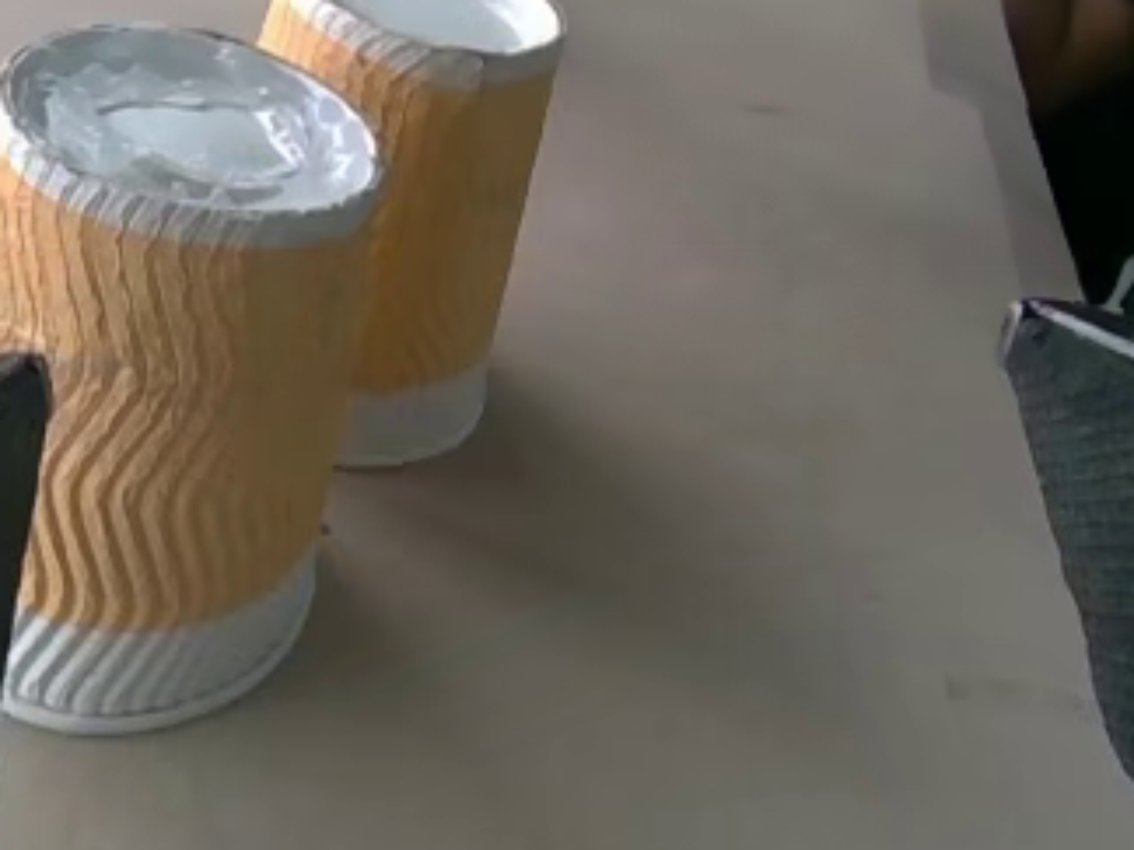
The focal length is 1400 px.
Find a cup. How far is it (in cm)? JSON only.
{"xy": [173, 194], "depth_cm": 17.4}
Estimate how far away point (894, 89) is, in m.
0.536
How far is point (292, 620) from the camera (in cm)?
22.2
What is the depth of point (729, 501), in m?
0.286
